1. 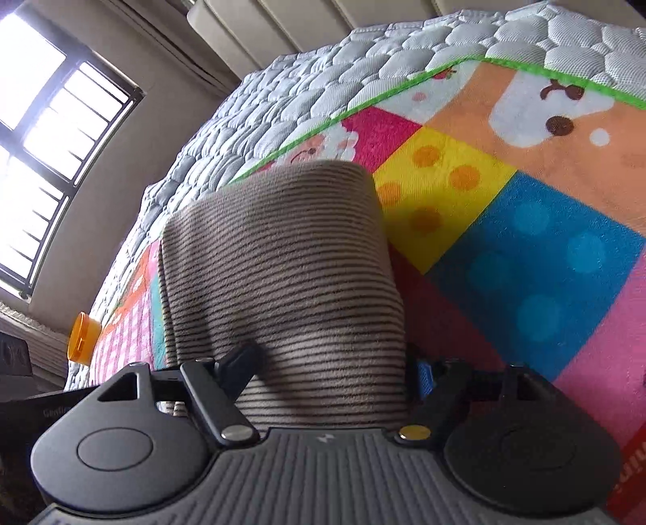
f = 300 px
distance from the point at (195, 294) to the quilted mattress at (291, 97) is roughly 414 mm
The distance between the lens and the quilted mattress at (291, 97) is 438 mm.
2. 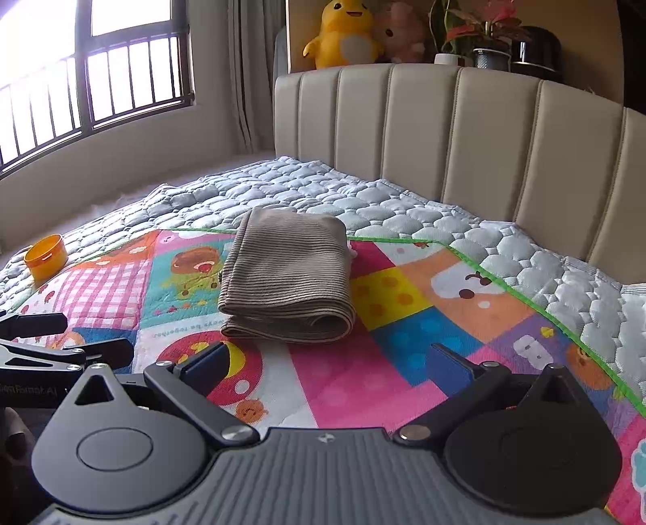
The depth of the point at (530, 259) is 451 mm.
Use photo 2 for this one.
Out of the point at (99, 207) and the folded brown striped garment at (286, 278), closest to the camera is the folded brown striped garment at (286, 278).
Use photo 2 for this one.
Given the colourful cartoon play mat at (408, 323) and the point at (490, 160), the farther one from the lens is the point at (490, 160).
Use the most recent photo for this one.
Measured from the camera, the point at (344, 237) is 423 mm away.
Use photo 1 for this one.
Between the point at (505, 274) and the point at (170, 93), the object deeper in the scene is the point at (170, 93).
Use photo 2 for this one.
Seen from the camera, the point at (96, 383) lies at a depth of 66 mm.
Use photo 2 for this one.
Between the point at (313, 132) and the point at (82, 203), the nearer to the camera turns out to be the point at (313, 132).
